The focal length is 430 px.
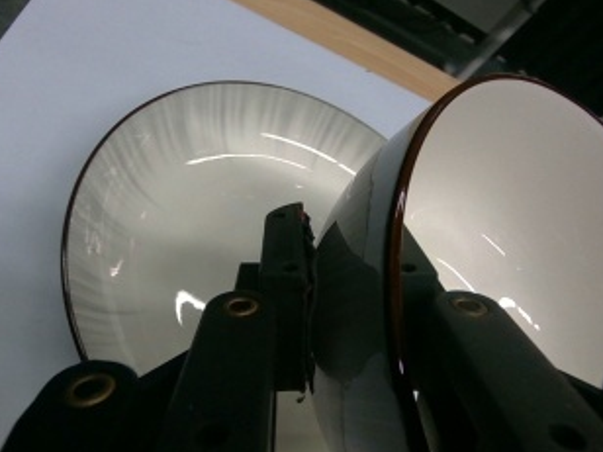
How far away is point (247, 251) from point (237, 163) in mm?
44

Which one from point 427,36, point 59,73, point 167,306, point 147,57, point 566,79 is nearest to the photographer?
point 167,306

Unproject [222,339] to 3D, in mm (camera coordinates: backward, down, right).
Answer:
(-62, 17, -12)

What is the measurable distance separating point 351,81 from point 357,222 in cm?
23.1

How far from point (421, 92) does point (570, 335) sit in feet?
0.883

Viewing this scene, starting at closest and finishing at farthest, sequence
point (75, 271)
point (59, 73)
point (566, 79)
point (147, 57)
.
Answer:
1. point (75, 271)
2. point (59, 73)
3. point (147, 57)
4. point (566, 79)

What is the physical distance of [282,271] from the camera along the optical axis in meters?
0.081

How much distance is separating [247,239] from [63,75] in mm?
111

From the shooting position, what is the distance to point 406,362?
0.068m

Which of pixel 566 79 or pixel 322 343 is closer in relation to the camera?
pixel 322 343

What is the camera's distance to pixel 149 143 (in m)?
0.166

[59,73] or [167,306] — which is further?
[59,73]

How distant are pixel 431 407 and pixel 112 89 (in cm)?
19.4

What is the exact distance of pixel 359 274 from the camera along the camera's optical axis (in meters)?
0.081

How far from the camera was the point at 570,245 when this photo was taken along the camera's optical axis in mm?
165

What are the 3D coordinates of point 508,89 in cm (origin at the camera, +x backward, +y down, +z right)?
(-11.7, -3.7, 5.6)

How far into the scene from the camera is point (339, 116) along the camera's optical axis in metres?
0.219

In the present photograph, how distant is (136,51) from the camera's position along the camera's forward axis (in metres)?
0.216

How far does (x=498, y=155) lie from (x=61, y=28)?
0.666 feet

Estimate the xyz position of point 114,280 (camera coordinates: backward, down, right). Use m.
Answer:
(-0.142, 0.019, -0.064)

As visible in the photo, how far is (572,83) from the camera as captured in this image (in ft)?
7.332

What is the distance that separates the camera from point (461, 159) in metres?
0.146

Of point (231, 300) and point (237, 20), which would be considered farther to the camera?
point (237, 20)
